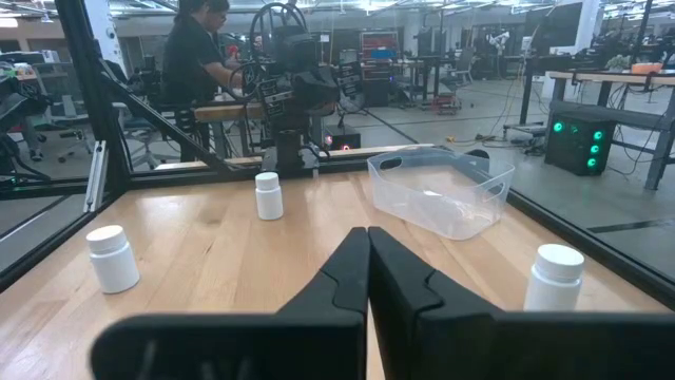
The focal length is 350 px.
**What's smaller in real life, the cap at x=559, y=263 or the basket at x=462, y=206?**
The cap.

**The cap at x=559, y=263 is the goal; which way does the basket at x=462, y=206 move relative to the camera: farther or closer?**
Closer.

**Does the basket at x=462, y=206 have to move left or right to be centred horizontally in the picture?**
Left.

